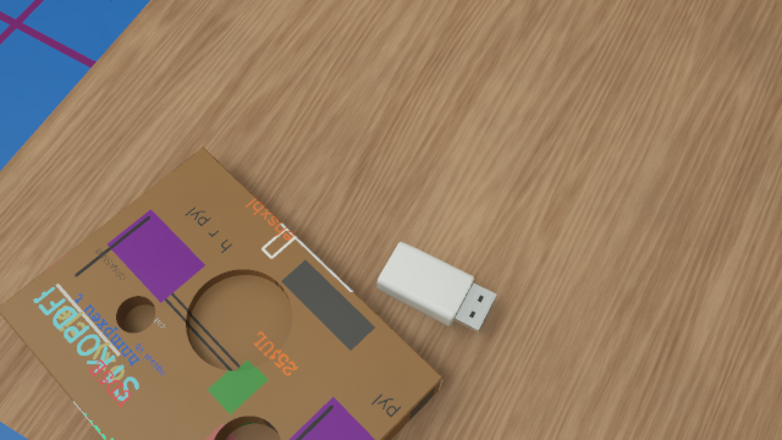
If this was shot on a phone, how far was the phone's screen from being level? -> About 25 degrees
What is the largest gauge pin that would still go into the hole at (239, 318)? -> About 3.3 cm
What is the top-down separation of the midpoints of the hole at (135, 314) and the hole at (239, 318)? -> About 3.3 cm
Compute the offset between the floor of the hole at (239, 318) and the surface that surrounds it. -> About 0.5 cm
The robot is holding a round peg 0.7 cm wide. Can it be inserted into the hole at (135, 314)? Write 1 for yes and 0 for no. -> 1
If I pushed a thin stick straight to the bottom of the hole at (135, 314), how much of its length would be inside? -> About 0.8 cm
